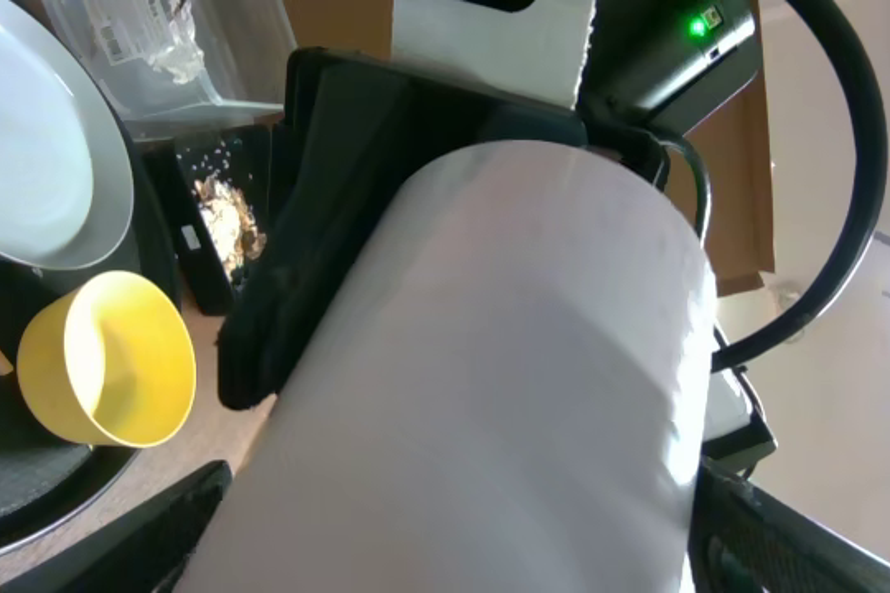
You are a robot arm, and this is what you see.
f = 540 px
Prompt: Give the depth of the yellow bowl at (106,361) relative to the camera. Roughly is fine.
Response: 0.39 metres

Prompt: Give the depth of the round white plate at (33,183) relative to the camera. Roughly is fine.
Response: 0.36 metres

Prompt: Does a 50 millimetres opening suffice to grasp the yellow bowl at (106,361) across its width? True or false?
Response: false

